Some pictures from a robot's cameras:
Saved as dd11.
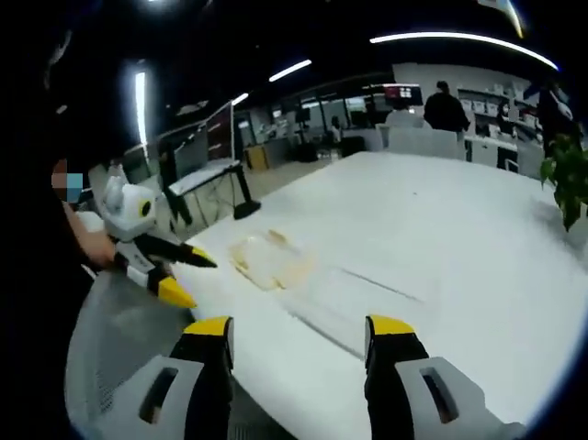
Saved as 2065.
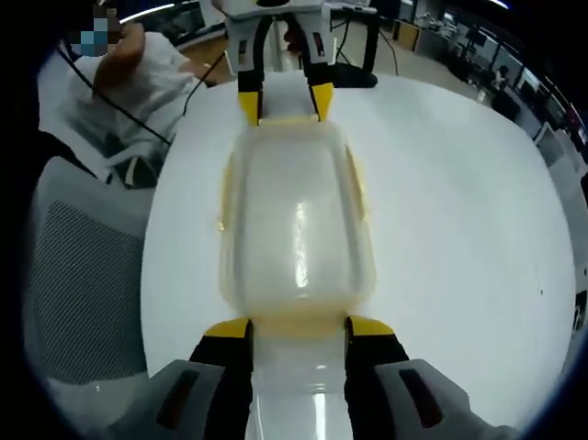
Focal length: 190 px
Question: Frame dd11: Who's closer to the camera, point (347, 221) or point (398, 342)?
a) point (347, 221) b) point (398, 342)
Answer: b)

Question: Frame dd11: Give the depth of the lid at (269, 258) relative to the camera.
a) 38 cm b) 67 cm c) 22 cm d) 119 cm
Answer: a)

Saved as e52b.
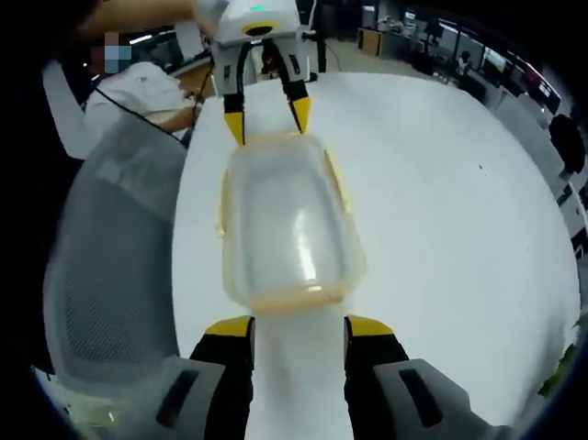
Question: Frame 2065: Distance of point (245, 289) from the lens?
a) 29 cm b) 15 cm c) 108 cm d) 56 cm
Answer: b)

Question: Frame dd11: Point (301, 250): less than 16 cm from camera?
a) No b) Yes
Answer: a)

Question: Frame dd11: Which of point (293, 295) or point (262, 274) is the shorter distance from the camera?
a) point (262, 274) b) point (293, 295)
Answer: b)

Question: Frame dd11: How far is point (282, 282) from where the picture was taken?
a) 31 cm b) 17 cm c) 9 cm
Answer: a)

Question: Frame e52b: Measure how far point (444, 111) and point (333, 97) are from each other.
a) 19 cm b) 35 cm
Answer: b)

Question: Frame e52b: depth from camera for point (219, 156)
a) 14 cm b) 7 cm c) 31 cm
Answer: c)

